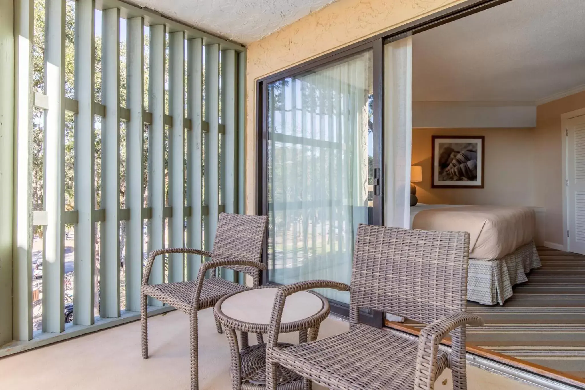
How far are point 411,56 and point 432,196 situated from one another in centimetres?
449

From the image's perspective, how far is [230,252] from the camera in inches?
90.3

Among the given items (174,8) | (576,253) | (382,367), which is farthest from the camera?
(576,253)

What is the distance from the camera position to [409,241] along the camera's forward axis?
1.49 m

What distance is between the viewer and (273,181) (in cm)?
317

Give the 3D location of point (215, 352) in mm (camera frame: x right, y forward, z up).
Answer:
(-474, 2098, -970)

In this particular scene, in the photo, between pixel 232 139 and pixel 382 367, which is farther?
pixel 232 139

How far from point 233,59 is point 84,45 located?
129cm

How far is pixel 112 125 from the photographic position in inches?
99.1

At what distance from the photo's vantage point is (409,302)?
56.6 inches

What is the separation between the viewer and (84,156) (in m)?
2.41

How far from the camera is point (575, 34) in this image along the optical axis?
125 inches

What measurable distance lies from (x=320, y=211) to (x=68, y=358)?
76.6 inches

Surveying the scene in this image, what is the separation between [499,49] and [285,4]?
234 centimetres

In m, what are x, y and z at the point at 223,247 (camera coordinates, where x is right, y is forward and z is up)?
(-0.48, 2.34, -0.36)

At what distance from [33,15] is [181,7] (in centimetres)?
96

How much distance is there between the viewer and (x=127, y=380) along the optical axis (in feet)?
5.82

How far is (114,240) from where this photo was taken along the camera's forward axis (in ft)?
8.27

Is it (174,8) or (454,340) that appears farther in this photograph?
(174,8)

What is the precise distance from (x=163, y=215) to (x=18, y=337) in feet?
3.87

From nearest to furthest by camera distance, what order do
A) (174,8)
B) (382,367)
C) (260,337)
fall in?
(382,367), (260,337), (174,8)

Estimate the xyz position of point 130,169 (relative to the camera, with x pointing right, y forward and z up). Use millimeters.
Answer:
(-1279, 2684, 205)

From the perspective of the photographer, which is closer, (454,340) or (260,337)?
(454,340)
